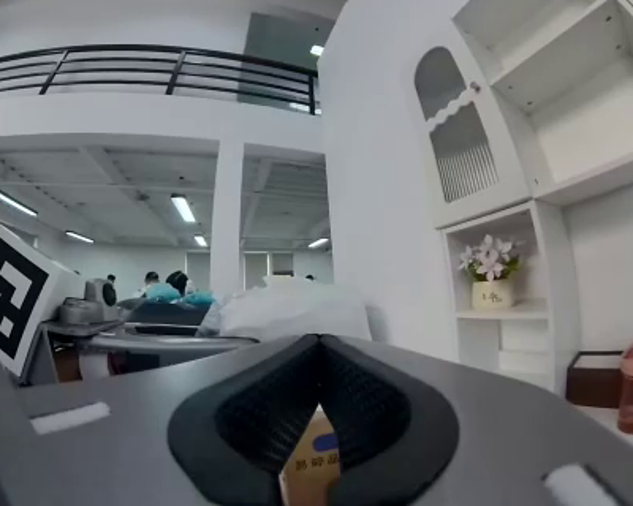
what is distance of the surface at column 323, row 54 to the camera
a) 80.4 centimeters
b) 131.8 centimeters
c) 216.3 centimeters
c
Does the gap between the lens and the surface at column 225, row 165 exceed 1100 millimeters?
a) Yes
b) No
a
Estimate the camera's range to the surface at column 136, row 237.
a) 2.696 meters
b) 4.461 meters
b
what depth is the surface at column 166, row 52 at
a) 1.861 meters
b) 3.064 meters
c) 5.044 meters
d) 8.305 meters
a
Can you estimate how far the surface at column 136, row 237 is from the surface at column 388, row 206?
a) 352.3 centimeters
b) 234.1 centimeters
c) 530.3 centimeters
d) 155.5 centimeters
c
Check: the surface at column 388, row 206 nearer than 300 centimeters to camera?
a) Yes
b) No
a
